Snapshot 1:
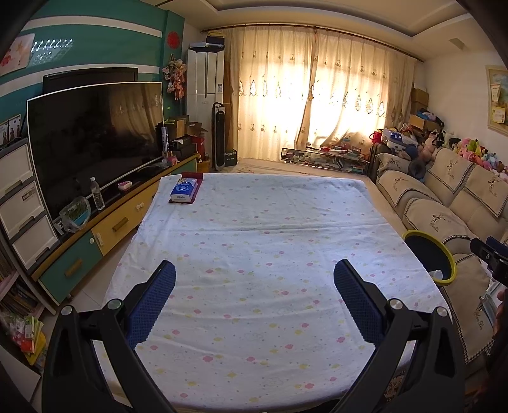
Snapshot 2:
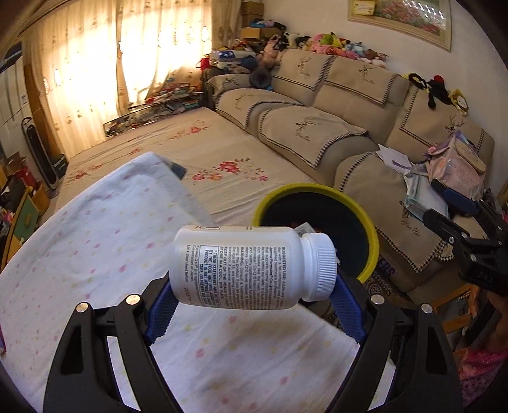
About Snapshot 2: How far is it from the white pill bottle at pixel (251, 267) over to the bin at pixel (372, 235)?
0.3 m
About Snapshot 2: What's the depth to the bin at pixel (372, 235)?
0.3 m
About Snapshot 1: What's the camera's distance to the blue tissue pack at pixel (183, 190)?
0.5 m
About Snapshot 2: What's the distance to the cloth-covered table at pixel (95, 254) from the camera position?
0.2 m
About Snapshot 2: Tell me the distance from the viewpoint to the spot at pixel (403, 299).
0.8 m
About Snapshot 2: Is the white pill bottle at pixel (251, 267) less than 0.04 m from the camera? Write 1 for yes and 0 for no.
0
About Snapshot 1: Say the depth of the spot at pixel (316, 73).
2.2 m
